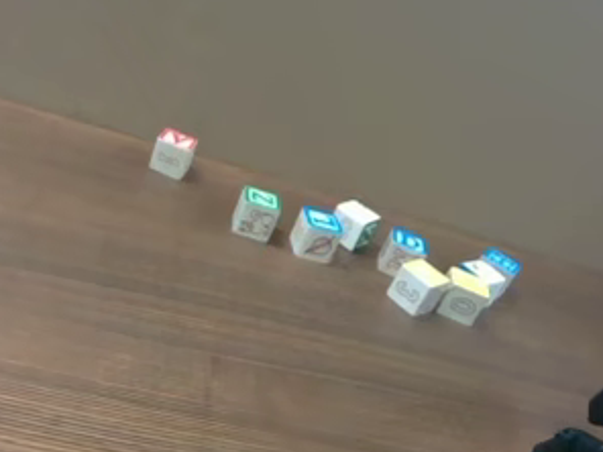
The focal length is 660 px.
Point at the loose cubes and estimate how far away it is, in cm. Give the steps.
Location: (359, 229)
Opposite edges: (357, 200), (357, 251)
Size in the image = 251 - 200 = 51 px
Actual size ≈ 4.5 cm
Distance = focal length · actual size / size in the image = 660 · 4.5 / 51 = 58.2 cm
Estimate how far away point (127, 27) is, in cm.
57.2
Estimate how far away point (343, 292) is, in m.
0.502
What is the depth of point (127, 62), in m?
0.587
